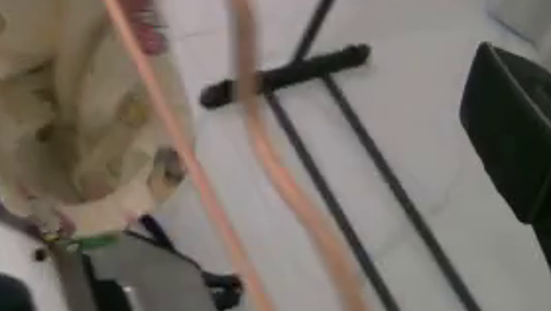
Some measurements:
the spot at 451,56 vs the spot at 252,286 nearer camera:
the spot at 252,286
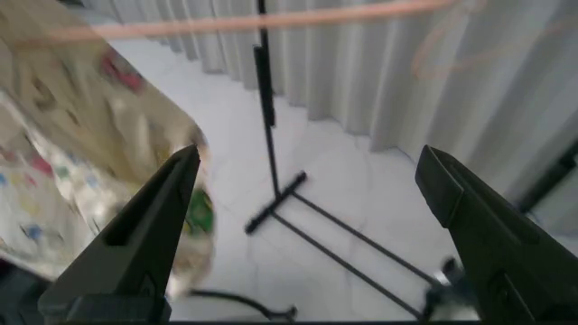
the spot at 344,126 vs the spot at 324,181 nearer camera:
the spot at 324,181
